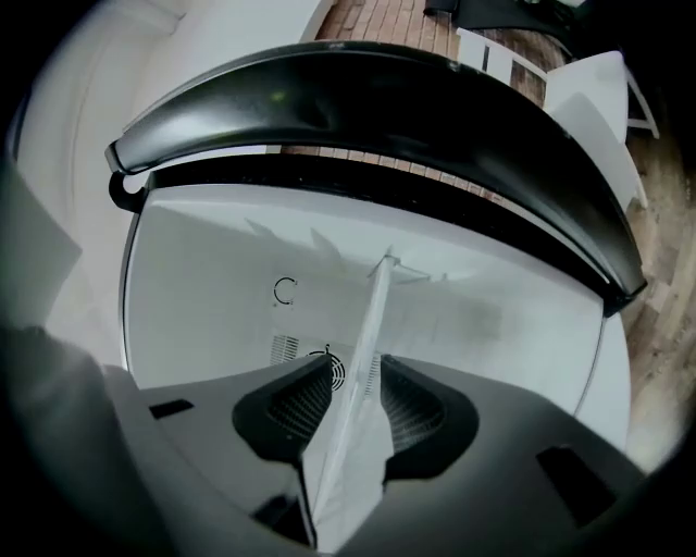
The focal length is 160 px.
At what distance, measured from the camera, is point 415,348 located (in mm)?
253

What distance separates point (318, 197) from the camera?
60 millimetres

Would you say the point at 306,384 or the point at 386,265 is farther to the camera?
the point at 386,265

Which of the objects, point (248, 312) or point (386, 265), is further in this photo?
point (248, 312)

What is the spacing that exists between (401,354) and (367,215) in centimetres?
26.0

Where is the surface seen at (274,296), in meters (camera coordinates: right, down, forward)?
(-0.132, 0.034, 0.267)

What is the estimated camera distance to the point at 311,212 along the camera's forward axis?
6.6 centimetres

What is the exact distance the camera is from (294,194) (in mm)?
62

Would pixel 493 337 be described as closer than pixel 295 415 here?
No

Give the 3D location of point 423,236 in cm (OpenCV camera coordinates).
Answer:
(2.8, -1.6, 6.0)

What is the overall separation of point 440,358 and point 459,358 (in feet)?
0.115

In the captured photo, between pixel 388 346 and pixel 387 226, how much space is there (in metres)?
0.245

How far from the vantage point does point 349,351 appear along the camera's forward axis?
0.824 feet

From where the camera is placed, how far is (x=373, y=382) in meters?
0.255

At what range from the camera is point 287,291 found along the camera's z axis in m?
0.267

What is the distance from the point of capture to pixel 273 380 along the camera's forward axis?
0.064 m

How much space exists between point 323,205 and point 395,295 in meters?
0.222

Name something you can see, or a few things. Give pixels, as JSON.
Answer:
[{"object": "shelf", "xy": [370, 317]}]
